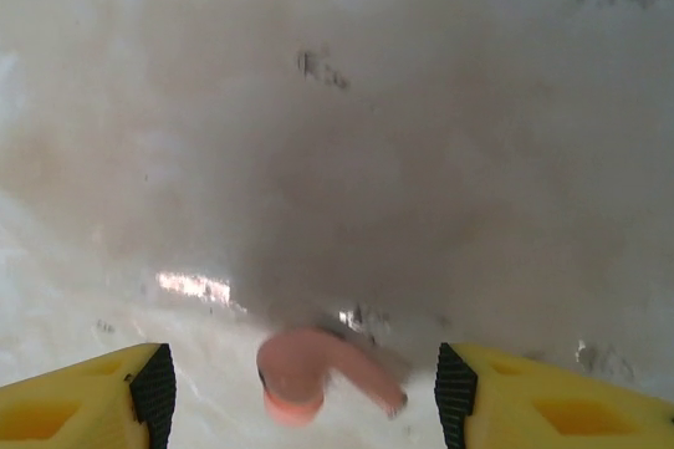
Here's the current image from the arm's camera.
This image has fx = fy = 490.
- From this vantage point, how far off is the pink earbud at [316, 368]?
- Somewhere near 11.1 cm.
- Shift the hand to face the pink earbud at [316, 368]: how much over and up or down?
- Shift it 0.2 cm right and 1.4 cm down.
